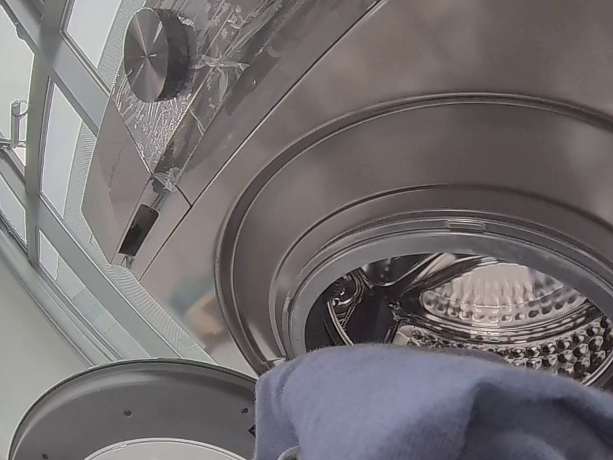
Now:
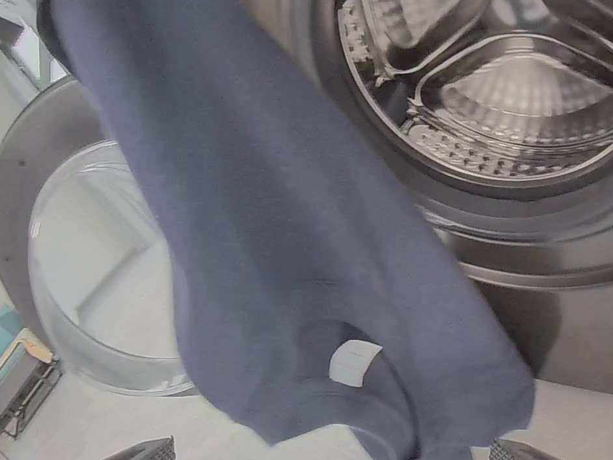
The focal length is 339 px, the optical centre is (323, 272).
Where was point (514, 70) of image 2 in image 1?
[486, 276]
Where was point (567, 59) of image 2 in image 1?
[534, 261]
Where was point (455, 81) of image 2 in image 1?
[434, 289]
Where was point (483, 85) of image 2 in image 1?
[460, 291]
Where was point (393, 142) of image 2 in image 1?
hidden
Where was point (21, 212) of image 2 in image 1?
out of view
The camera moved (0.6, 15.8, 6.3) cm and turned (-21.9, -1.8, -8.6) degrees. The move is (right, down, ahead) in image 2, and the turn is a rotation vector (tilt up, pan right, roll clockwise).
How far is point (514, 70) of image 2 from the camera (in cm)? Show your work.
Match in image 1: (486, 276)
Lens distortion: too large to triangulate
Depth by eye ≈ 42.2 cm
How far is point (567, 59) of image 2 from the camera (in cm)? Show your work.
Match in image 1: (534, 261)
Lens distortion: too large to triangulate
Depth by eye ≈ 35.7 cm
